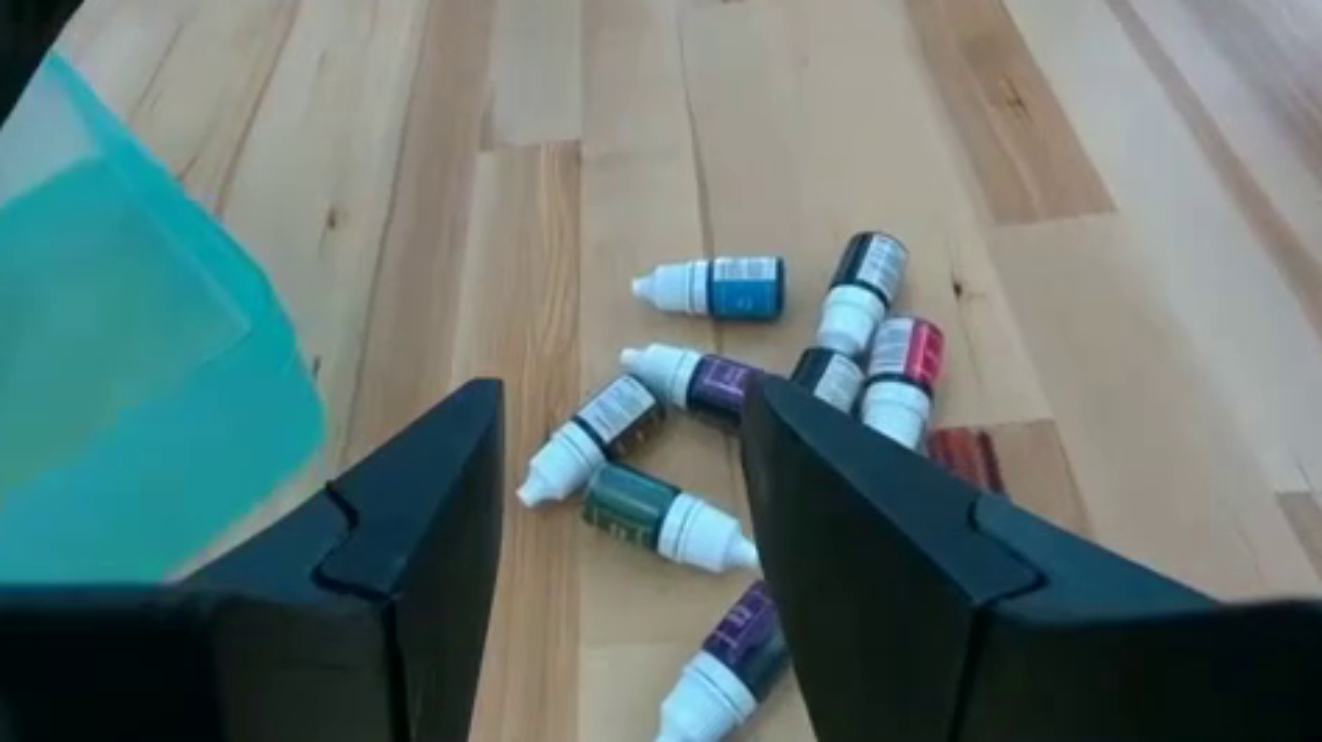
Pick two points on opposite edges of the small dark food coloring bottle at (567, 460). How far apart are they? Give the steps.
Real size ≈ 4.6 cm
Edge pixels: (523, 498), (647, 394)
Size in the image = sqrt((647 - 523)^2 + (498 - 394)^2) = 162 px
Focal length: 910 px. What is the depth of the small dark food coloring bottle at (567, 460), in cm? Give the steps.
Distance = focal length * real size / size in the image = 910 * 4.6 / 162 = 25.8 cm
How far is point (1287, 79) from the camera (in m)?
0.313
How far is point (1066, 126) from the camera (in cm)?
31.9
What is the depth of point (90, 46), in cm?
50.5
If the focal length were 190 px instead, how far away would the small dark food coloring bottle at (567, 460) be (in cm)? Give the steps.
Distance = focal length * real size / size in the image = 190 * 4.6 / 162 = 5.4 cm
